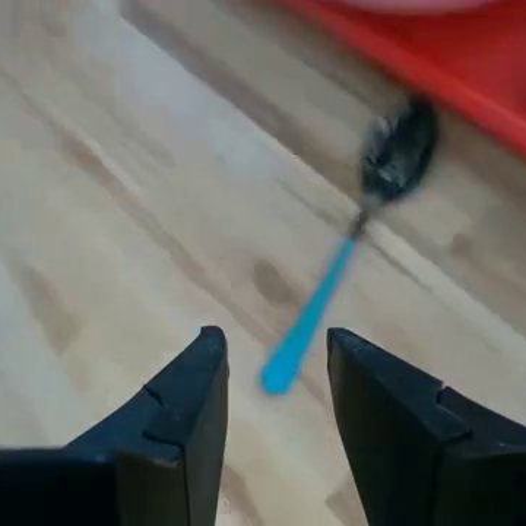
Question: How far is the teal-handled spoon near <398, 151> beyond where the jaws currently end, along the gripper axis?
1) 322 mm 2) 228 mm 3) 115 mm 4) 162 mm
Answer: 4)

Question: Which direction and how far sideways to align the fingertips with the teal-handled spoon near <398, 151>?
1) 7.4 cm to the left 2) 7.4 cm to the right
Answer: 2)

